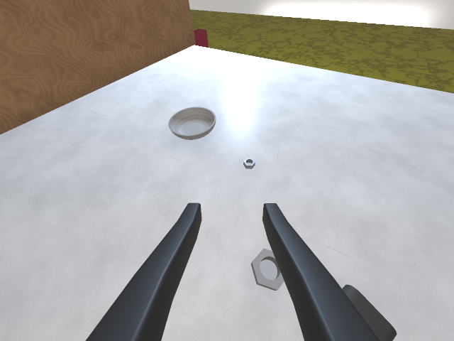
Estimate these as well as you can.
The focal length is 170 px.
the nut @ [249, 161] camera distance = 11 inches
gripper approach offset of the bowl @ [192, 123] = 10 inches
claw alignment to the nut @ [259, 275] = right by 1 inch, then down by 3 inches
